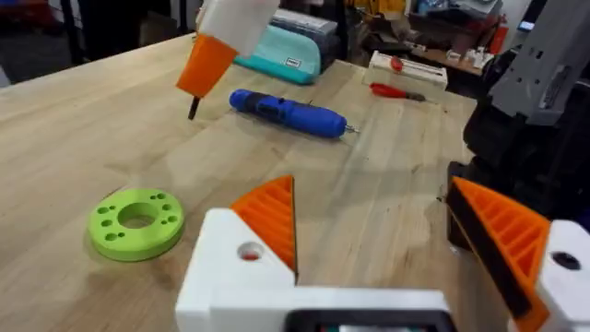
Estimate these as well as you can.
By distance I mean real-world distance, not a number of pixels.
Input: Now find how far the spot at pixel (92, 304) is from the spot at pixel (300, 42). Round it.
Output: 63cm.
Input: Of the spot at pixel (300, 42) and the spot at pixel (303, 138), which one is farther from the camera?
Output: The spot at pixel (300, 42).
Input: Length of the straight line joining the spot at pixel (128, 68) and the spot at pixel (535, 112)? Round it.
Output: 68cm.
Input: the spot at pixel (92, 304) further from lens than the spot at pixel (535, 112)
Reply YES or NO.
Output: NO.
Input: For this image, is the spot at pixel (49, 174) less than 18cm away from the camera? Reply YES or NO.
Output: NO.
